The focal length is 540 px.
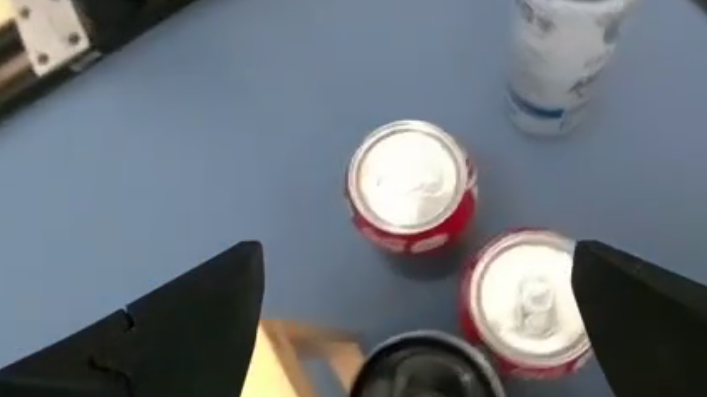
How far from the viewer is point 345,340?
343 millimetres

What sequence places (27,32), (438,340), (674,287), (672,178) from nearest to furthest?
1. (674,287)
2. (438,340)
3. (672,178)
4. (27,32)

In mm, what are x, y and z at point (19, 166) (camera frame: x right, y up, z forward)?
(-263, 25, 431)

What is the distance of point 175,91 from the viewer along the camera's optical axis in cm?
42.7

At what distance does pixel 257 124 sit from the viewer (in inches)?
15.94

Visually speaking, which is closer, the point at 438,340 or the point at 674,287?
the point at 674,287

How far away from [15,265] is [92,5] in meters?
0.20

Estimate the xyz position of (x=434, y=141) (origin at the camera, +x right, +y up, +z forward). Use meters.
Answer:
(0.038, 0.027, 0.251)

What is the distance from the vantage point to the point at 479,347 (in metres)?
0.23

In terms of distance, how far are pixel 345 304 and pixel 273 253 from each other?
6.1cm

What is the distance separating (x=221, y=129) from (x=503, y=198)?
21.1 centimetres

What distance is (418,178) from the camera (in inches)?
9.77

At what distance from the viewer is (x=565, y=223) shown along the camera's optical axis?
344mm

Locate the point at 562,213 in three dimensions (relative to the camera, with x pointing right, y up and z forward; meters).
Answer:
(0.134, -0.009, 0.346)

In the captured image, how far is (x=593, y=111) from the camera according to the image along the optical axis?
35.8 centimetres

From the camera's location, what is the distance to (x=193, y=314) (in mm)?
76

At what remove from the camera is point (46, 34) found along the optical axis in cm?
44.1

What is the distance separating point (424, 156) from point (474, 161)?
127 millimetres

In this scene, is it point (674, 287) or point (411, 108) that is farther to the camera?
point (411, 108)

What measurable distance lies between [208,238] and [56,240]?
4.70 inches

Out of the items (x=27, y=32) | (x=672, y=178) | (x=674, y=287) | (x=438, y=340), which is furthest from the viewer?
(x=27, y=32)

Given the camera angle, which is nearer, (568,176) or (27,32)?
(568,176)

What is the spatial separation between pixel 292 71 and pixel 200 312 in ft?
1.17
